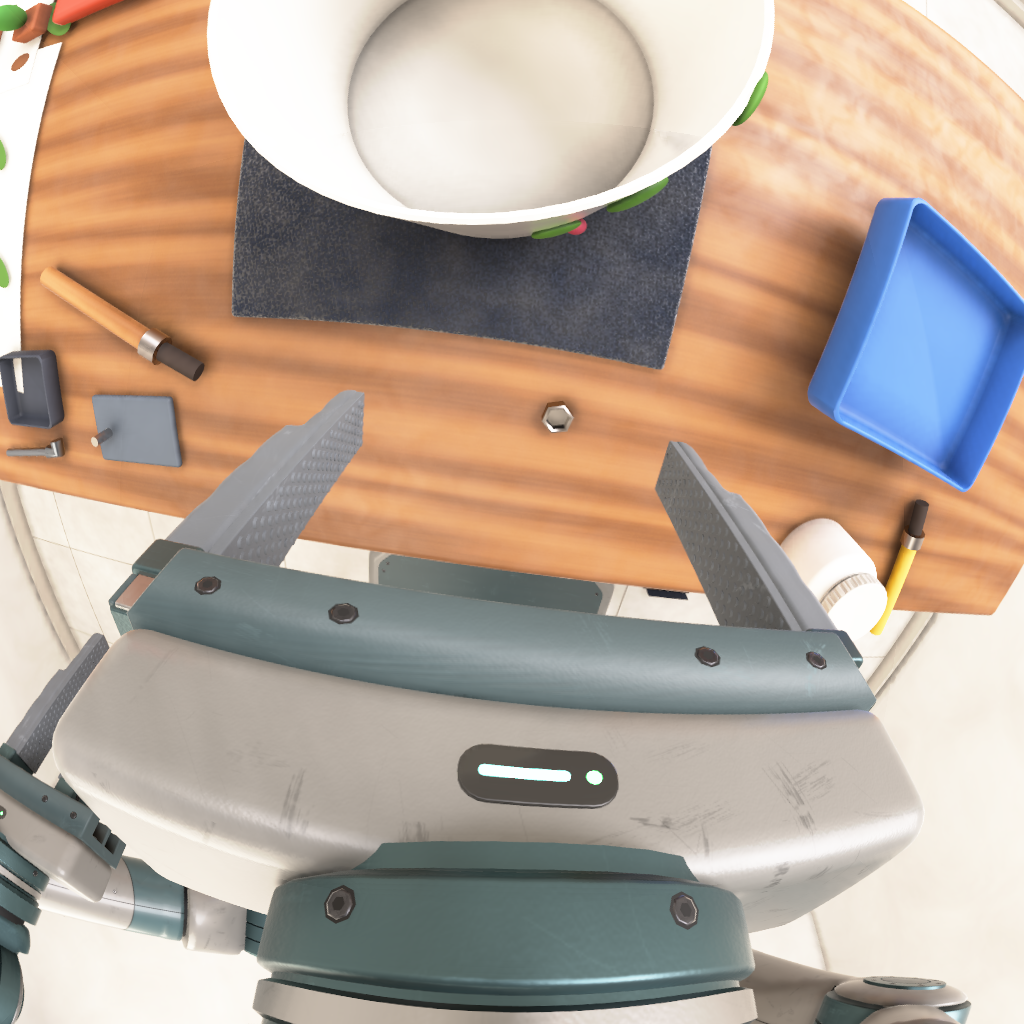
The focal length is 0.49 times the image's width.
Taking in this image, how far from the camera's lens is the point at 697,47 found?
0.163m

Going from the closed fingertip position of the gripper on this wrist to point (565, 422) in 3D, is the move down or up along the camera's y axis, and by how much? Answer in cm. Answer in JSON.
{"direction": "up", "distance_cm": 3.9}

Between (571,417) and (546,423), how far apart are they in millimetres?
19

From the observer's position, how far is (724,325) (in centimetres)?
34.0

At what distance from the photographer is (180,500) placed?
42.0 cm

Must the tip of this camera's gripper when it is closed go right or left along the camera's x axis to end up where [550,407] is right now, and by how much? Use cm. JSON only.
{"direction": "right", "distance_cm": 2.7}

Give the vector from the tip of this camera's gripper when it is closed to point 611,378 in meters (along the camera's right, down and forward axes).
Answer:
(0.074, -0.071, 0.158)

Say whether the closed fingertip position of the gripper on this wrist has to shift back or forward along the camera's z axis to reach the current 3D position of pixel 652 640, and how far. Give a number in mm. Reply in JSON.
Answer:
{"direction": "back", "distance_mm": 128}

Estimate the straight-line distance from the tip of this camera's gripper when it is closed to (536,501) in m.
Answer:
0.214

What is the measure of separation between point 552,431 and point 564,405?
22 millimetres

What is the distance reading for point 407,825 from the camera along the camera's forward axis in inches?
1.75

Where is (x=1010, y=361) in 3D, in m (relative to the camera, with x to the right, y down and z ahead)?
(0.443, -0.134, 0.270)

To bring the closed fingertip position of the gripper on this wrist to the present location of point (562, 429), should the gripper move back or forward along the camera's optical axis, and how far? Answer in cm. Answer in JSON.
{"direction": "forward", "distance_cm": 16.6}

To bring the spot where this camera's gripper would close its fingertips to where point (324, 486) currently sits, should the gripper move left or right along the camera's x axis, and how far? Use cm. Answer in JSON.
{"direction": "left", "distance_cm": 6.5}

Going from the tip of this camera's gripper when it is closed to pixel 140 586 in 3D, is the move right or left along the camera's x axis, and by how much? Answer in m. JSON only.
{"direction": "left", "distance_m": 0.074}

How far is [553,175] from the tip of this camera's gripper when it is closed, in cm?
20.7

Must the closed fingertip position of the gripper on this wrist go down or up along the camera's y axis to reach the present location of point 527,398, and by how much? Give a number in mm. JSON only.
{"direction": "up", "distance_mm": 56}

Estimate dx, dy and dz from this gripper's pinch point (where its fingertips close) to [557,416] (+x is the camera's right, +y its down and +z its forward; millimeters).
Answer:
(34, -43, 171)

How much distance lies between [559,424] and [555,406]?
0.066ft

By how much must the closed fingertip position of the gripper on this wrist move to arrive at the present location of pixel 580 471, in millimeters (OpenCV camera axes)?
(54, -3, 197)
